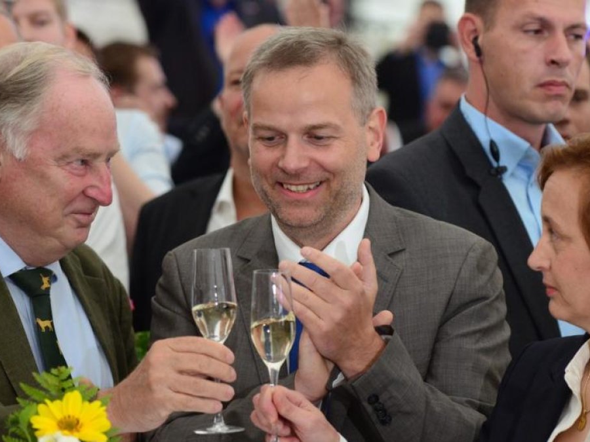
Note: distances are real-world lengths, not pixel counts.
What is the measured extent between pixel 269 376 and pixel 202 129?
11.4ft

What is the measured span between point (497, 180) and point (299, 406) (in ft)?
5.90

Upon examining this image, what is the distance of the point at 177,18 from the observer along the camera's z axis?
9864 mm

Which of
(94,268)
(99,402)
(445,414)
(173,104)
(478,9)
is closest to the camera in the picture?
(99,402)

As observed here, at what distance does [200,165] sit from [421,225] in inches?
132

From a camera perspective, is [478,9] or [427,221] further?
[478,9]

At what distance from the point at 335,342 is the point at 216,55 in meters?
6.98

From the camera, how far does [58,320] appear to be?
12.5 feet

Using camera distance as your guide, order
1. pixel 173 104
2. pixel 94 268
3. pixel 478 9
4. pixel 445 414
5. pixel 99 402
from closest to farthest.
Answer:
pixel 99 402
pixel 445 414
pixel 94 268
pixel 478 9
pixel 173 104

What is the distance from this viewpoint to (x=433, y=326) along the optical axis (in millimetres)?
3659

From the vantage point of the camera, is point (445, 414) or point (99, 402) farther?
point (445, 414)

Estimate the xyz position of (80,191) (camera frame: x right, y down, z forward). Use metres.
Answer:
(-0.61, -0.08, 3.63)

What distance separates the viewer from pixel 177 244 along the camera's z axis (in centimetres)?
535

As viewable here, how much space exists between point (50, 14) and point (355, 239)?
305 centimetres

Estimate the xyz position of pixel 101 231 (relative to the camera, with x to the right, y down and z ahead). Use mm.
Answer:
(-780, 42, 5143)

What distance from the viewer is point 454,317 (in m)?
3.68

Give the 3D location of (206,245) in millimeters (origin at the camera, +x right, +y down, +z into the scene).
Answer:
(-268, 74, 3895)

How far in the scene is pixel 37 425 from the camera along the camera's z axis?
282cm

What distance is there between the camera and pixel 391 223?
12.6 ft

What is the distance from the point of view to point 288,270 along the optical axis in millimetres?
3233

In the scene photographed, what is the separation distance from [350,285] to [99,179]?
33.6 inches

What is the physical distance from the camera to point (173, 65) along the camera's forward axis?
9.93m
